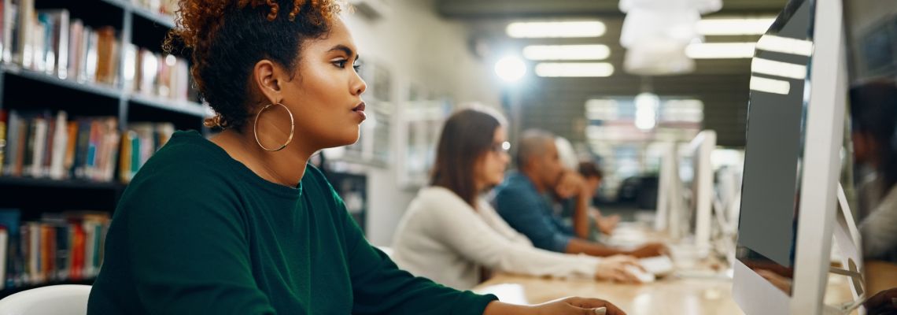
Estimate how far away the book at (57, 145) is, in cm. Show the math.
Edges: (63, 111), (57, 178)
Actual size ~ 21.9 cm
Apparent size = sqrt((63 - 57)**2 + (178 - 111)**2) = 67 px
Focal length ~ 740 px
Distance from the camera = focal length * actual size / apparent size = 740 * 21.9 / 67 = 241.9 cm
